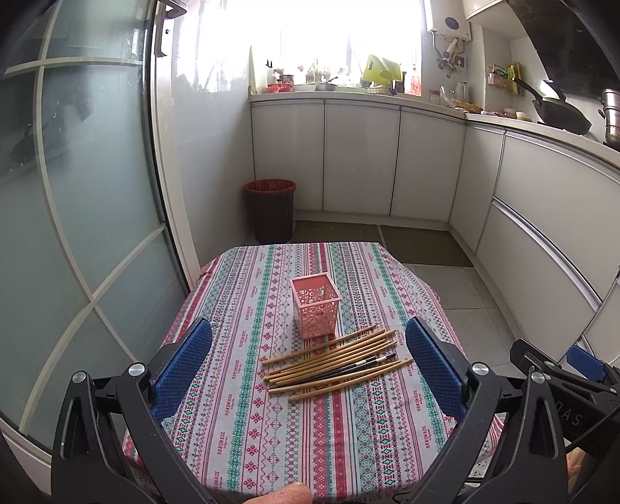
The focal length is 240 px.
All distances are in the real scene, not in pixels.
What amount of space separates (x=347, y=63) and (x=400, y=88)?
16.69 inches

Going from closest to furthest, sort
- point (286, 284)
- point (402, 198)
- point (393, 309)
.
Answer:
point (393, 309) < point (286, 284) < point (402, 198)

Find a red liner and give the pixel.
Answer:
(270, 186)

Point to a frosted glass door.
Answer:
(78, 233)

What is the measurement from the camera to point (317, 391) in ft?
1.113

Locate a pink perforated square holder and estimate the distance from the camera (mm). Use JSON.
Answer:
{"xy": [316, 305], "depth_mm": 381}

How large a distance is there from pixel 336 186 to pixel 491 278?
92.7cm

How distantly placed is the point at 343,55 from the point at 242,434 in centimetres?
201.0

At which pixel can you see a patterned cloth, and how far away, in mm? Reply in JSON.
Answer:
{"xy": [271, 419], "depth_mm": 300}

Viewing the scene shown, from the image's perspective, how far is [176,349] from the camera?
80mm

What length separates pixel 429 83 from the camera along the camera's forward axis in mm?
1233

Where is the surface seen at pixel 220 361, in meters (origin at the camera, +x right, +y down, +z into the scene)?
(-0.162, 0.194, 0.383)

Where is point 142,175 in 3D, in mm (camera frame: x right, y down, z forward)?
(-329, -157, 367)

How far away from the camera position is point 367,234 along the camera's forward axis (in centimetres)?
130.3

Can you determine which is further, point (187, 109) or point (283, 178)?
point (283, 178)

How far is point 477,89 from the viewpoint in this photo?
1030mm

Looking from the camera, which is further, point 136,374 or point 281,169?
point 281,169

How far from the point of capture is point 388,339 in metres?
0.429

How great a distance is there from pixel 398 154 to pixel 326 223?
1.897ft

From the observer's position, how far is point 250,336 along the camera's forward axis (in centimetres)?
43.7

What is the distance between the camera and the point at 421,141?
106.4cm
